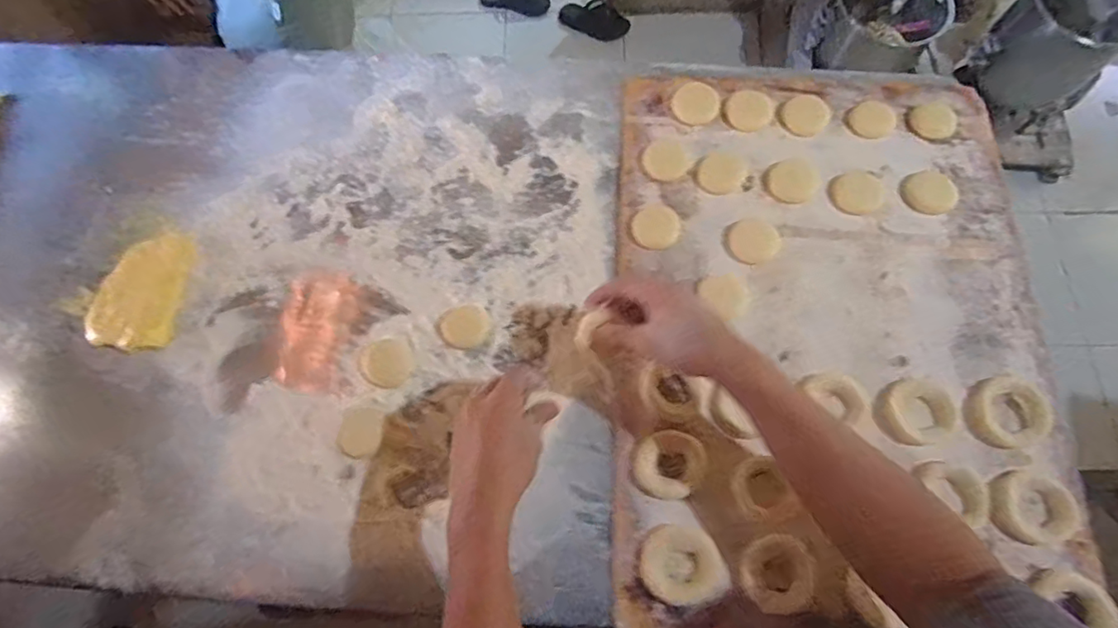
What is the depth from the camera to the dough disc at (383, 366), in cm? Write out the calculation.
Edge pixels: (359, 363), (414, 363)
Physical size across the line of sight ≈ 5.8 cm
Apparent size = 414 - 359 = 55 px
Focal length ≈ 550 px
Depth = focal length * physical size / apparent size = 550 * 5.8 / 55 = 58.0 cm
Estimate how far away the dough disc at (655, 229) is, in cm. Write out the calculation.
Edge pixels: (629, 226), (682, 226)
Physical size across the line of sight ≈ 5.8 cm
Apparent size = 682 - 629 = 53 px
Depth = focal length * physical size / apparent size = 550 * 5.8 / 53 = 60.2 cm
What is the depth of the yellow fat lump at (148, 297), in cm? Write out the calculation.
Edge pixels: (167, 229), (129, 351)
Physical size across the line of sight ≈ 14.0 cm
Apparent size = sqrt((167 - 129)^2 + (351 - 229)^2) = 128 px
Depth = focal length * physical size / apparent size = 550 * 14.0 / 128 = 60.2 cm
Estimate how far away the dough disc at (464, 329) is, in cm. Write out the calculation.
Edge pixels: (437, 327), (491, 327)
Physical size across the line of sight ≈ 5.8 cm
Apparent size = 491 - 437 = 54 px
Depth = focal length * physical size / apparent size = 550 * 5.8 / 54 = 59.1 cm
